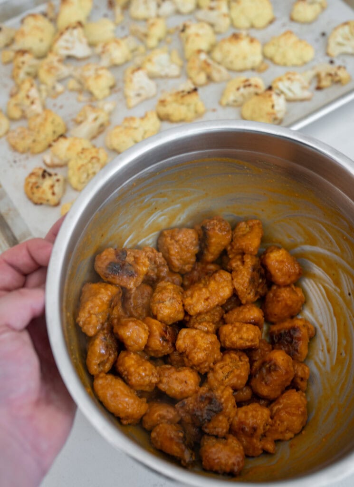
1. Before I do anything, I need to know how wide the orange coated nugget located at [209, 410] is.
3.9 centimeters
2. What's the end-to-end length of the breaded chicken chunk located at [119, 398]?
3.9 centimeters
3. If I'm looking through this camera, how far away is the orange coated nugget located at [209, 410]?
45.1 centimeters
